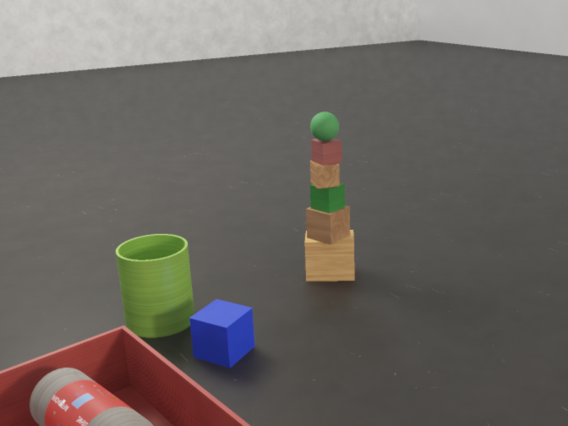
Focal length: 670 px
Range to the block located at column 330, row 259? roughly 38.2 inches
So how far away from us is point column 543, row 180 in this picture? roughly 54.8 inches
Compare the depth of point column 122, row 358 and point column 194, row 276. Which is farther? point column 194, row 276
